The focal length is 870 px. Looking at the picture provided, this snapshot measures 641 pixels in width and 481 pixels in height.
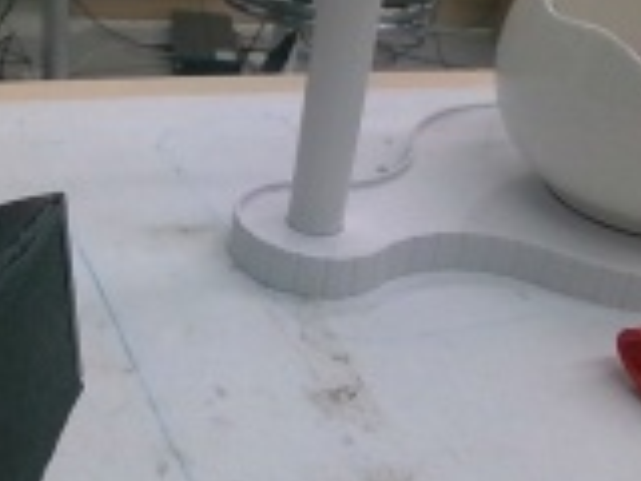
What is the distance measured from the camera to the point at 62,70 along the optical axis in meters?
1.871

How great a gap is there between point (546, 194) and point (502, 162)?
0.030 metres

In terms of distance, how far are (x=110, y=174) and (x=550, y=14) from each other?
0.590 ft

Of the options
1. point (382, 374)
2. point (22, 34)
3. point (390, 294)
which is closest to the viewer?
point (382, 374)

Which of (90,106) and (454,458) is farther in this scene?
(90,106)

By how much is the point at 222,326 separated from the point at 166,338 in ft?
0.062

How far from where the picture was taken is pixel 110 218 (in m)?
0.321

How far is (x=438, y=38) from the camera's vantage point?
2.835 m

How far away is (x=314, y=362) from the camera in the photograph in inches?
10.43

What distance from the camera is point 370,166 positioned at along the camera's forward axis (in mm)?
363

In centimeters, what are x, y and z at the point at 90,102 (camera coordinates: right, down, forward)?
(-11.0, -6.6, 41.2)

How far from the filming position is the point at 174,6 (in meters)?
2.540

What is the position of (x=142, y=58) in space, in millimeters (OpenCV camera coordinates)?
(-472, -480, 2282)

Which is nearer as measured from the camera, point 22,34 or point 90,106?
point 90,106

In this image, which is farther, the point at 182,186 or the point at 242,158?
the point at 242,158

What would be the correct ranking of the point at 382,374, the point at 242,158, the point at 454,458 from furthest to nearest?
the point at 242,158 → the point at 382,374 → the point at 454,458

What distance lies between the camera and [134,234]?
1.031ft

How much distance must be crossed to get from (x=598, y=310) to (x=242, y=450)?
153 mm

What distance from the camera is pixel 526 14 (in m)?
0.326

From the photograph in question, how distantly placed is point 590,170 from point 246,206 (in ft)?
0.415

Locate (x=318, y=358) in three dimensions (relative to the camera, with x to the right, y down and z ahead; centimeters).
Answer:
(-0.1, 3.6, 26.6)

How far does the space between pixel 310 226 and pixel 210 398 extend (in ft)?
0.274

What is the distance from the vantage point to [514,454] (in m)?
0.242
